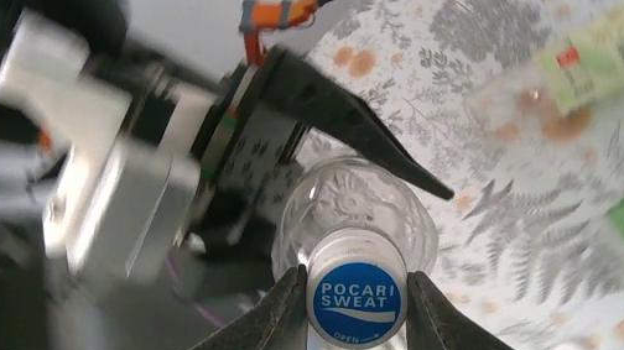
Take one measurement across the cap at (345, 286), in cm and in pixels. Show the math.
Real size ≈ 2.8 cm
Endpoints: (307, 286), (406, 286)
Apparent size = 406 - 307 = 99 px
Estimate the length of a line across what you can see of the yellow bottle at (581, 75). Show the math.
Real size ≈ 6.1 cm
Endpoints: (560, 39), (597, 100)
Apparent size = sqrt((597 - 560)^2 + (100 - 39)^2) = 71 px
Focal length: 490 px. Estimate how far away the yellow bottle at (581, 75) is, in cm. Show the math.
Distance = focal length * real size / apparent size = 490 * 6.1 / 71 = 42.1 cm
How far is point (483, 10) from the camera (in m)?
0.544
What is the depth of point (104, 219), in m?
0.135
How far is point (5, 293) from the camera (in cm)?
111.1
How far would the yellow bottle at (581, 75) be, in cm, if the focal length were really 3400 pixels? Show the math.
Distance = focal length * real size / apparent size = 3400 * 6.1 / 71 = 292.1 cm
